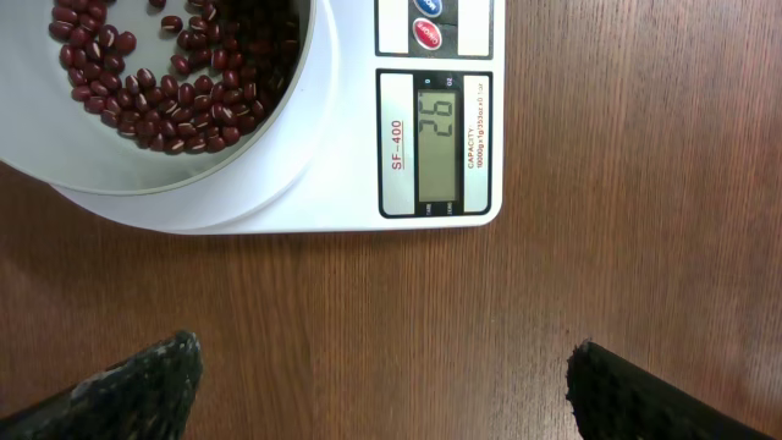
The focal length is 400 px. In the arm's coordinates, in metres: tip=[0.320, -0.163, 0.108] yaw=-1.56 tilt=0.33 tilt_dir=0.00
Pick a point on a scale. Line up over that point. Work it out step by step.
Scale: pixel (375, 157)
Where the gripper would land: (388, 256)
Error right in the picture ≈ -0.006 m
Error up in the picture ≈ 0.052 m
Picture right, in the arm's axes = (cos(yaw), sin(yaw)) = (cos(-1.56), sin(-1.56)) = (0.011, -1.000)
Picture up, in the arm's axes = (-sin(yaw), cos(yaw)) = (1.000, 0.011)
Move = error right * picture right + error up * picture up = -0.006 * (0.011, -1.000) + 0.052 * (1.000, 0.011) = (0.052, 0.007) m
Target = tip + move = (0.320, -0.163) + (0.052, 0.007) = (0.372, -0.156) m
Distance to move = sqrt(0.052^2 + 0.007^2) = 0.052 m
Lined up before moving (within 0.02 m)? 0.052 >= 0.02, so no
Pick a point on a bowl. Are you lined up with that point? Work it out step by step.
Bowl: pixel (61, 147)
Where the gripper would land: (388, 256)
Error right in the picture ≈ -0.113 m
Error up in the picture ≈ 0.052 m
Picture right, in the arm's axes = (cos(yaw), sin(yaw)) = (cos(-1.56), sin(-1.56)) = (0.011, -1.000)
Picture up, in the arm's axes = (-sin(yaw), cos(yaw)) = (1.000, 0.011)
Move = error right * picture right + error up * picture up = -0.113 * (0.011, -1.000) + 0.052 * (1.000, 0.011) = (0.051, 0.114) m
Target = tip + move = (0.320, -0.163) + (0.051, 0.114) = (0.371, -0.049) m
Distance to move = sqrt(0.051^2 + 0.114^2) = 0.125 m
Lined up (within 0.02 m)? 0.125 >= 0.02, so no
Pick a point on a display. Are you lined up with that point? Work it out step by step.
Display: pixel (438, 182)
Where the gripper would land: (388, 256)
Error right in the picture ≈ 0.023 m
Error up in the picture ≈ 0.041 m
Picture right, in the arm's axes = (cos(yaw), sin(yaw)) = (cos(-1.56), sin(-1.56)) = (0.011, -1.000)
Picture up, in the arm's axes = (-sin(yaw), cos(yaw)) = (1.000, 0.011)
Move = error right * picture right + error up * picture up = 0.023 * (0.011, -1.000) + 0.041 * (1.000, 0.011) = (0.041, -0.023) m
Target = tip + move = (0.320, -0.163) + (0.041, -0.023) = (0.361, -0.186) m
Distance to move = sqrt(0.041^2 + (-0.023)^2) = 0.047 m
Lined up (within 0.02 m)? 0.047 >= 0.02, so no
